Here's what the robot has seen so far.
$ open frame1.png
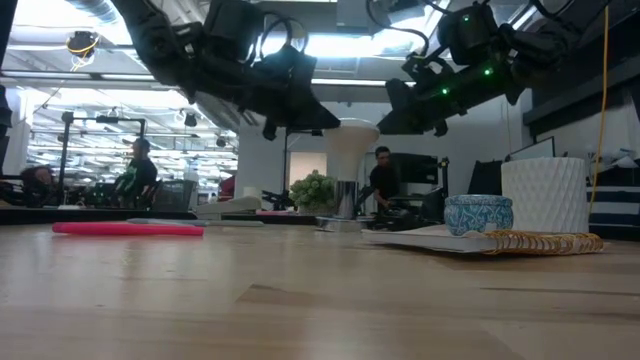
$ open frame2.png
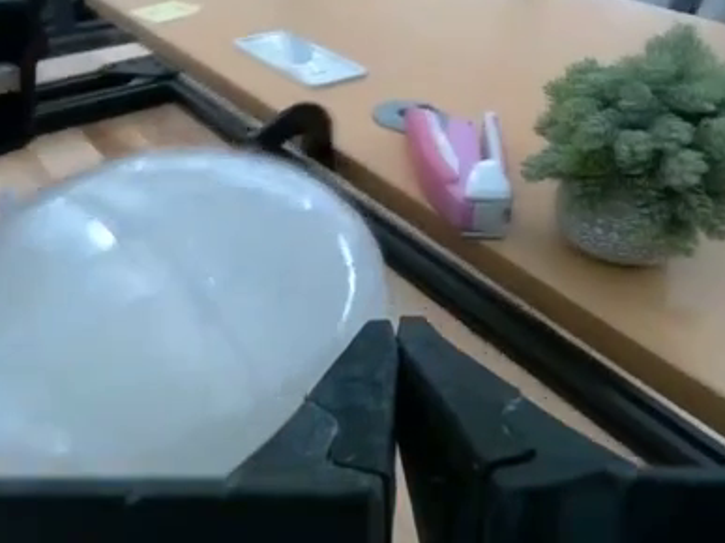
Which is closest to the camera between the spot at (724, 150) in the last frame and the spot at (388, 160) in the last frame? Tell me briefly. Going with the spot at (724, 150) in the last frame.
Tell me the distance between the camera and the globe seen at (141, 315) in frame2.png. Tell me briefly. About 4.7 in.
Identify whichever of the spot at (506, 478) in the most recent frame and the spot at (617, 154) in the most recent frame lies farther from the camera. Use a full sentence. The spot at (617, 154) in the most recent frame is further away.
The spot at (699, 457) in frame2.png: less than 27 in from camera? yes
